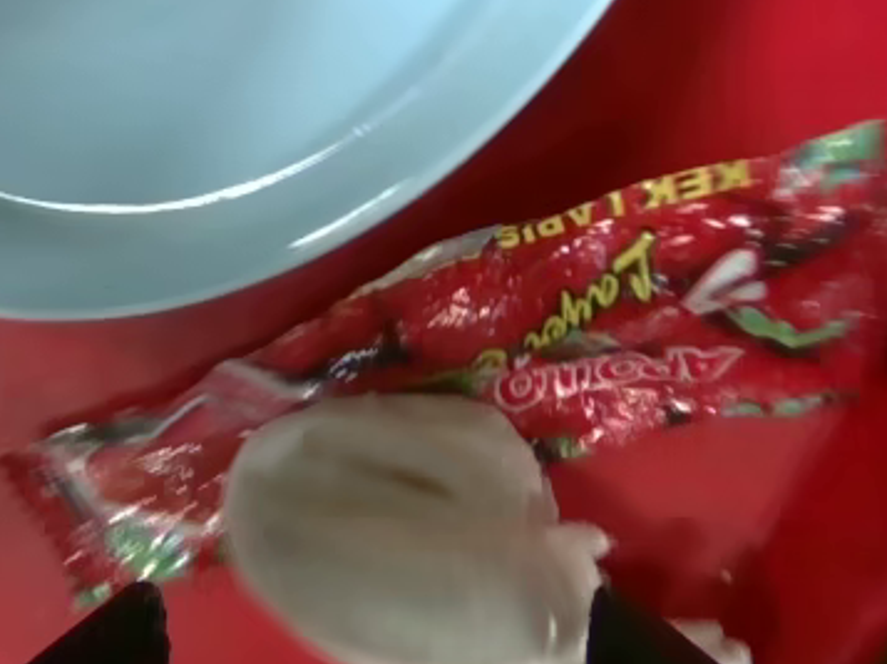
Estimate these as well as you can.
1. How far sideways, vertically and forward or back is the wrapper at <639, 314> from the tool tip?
Right 1.5 inches, up 0.9 inches, forward 1.4 inches
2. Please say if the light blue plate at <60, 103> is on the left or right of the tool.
Left
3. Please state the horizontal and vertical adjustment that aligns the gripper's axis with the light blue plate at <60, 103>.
Left 2.0 inches, up 2.0 inches
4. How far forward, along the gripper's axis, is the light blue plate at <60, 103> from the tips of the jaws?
2.4 inches
